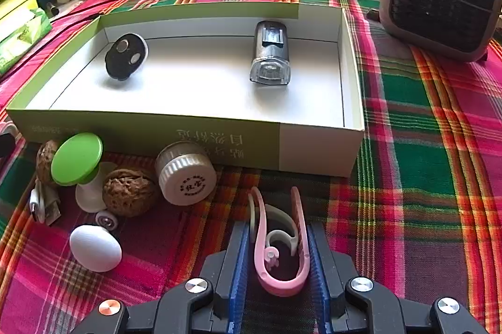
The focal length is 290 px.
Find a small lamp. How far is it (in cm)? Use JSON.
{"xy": [271, 53], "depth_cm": 18.5}
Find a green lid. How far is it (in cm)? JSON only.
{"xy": [77, 157], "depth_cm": 12.0}
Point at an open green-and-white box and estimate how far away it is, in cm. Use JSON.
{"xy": [137, 135], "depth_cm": 13.8}
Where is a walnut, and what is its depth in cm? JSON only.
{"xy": [131, 192], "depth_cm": 11.8}
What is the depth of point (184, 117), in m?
0.123
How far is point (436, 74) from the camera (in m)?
0.213
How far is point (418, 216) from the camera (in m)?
0.133
